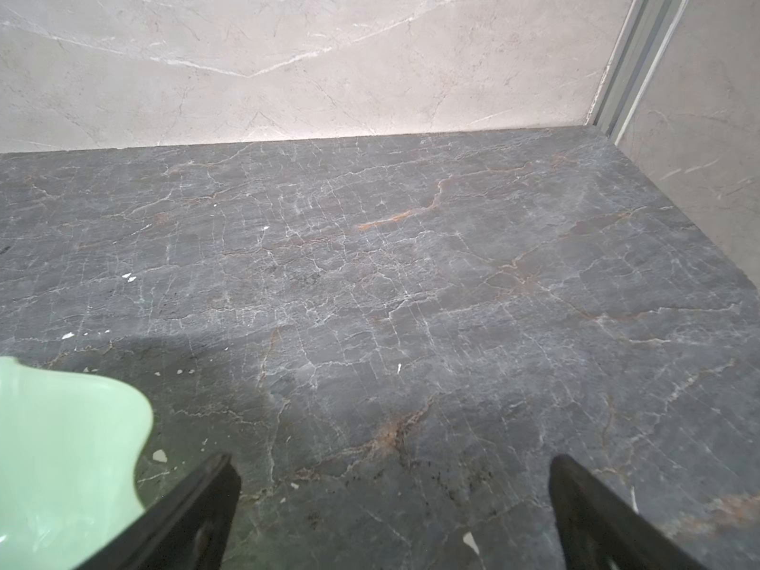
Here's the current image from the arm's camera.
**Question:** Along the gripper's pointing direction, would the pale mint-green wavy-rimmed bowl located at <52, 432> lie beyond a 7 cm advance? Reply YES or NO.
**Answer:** NO

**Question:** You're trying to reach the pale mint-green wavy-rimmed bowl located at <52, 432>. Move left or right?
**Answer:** I'm going with left.

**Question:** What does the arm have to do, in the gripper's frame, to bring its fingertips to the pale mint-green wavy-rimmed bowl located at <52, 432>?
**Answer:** The gripper should go 14.1 cm left, 2.4 cm down and 3.2 cm forward.

